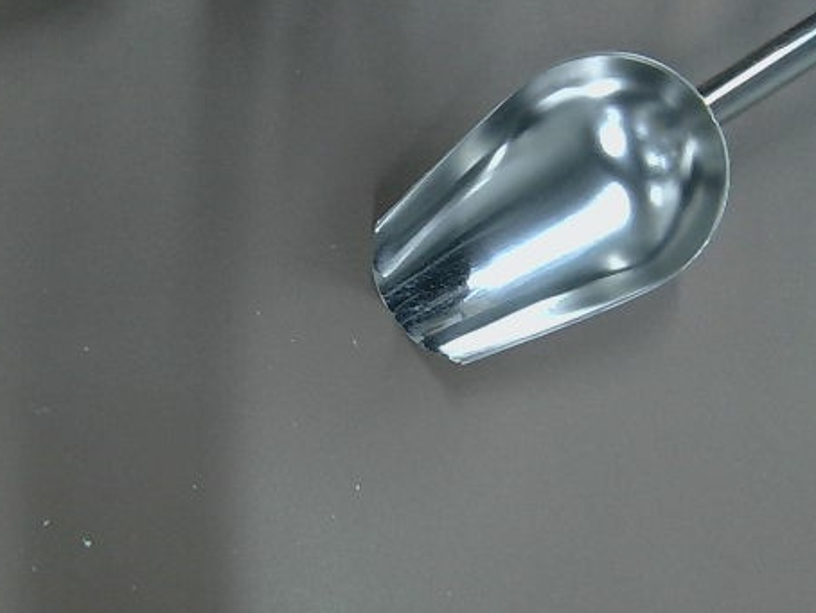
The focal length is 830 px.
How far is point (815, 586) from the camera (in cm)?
36.6
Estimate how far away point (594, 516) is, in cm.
36.3
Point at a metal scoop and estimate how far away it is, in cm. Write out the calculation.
Location: (586, 189)
Edge pixels: (593, 56), (714, 226)
Size in the image = √((714 - 593)² + (226 - 56)²) = 209 px
Real size ≈ 8.2 cm
Distance from the camera = focal length × real size / size in the image = 830 × 8.2 / 209 = 32.6 cm
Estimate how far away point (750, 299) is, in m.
0.367
